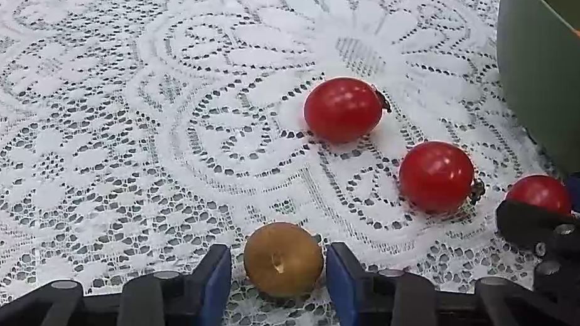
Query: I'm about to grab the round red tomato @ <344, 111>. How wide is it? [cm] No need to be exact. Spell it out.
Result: Three centimetres.
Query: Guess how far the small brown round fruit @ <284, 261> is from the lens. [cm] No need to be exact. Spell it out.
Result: Fifteen centimetres.
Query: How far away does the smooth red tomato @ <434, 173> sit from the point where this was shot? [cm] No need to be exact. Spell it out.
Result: Nineteen centimetres.
